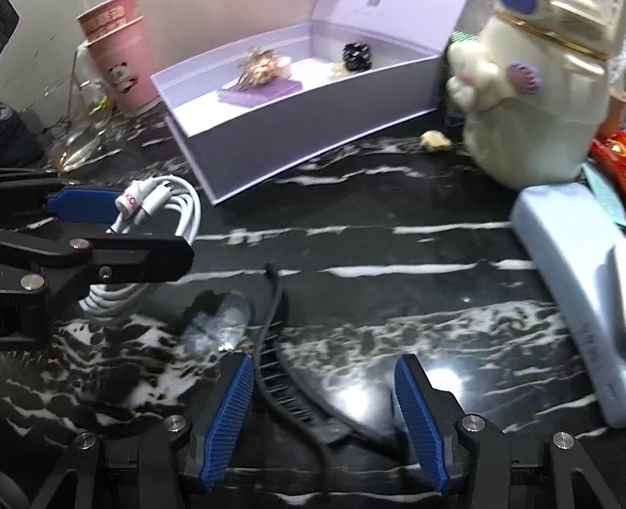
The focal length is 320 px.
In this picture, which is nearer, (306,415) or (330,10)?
(306,415)

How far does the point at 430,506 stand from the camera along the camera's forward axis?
0.098m

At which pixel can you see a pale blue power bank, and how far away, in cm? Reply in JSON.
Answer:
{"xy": [566, 273], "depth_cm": 13.1}

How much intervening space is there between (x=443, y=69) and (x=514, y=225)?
162 millimetres

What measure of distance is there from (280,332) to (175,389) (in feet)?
0.207

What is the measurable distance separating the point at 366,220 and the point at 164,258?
12.4cm

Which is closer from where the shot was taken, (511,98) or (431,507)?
(431,507)

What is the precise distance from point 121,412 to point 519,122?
0.921ft

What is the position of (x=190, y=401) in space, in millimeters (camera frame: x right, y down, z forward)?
(-62, 72, 139)

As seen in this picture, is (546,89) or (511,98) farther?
(511,98)

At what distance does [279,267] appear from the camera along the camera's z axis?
18.3cm

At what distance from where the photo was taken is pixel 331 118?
0.226m

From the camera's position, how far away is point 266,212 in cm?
21.2

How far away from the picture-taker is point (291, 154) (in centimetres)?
23.1

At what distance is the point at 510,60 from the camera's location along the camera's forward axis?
130 mm

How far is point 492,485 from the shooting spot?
48mm

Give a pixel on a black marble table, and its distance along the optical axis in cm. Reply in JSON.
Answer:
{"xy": [383, 252], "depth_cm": 18.0}

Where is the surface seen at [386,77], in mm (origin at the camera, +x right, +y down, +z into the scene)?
(55, -139, 219)

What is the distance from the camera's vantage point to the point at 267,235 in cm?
19.9
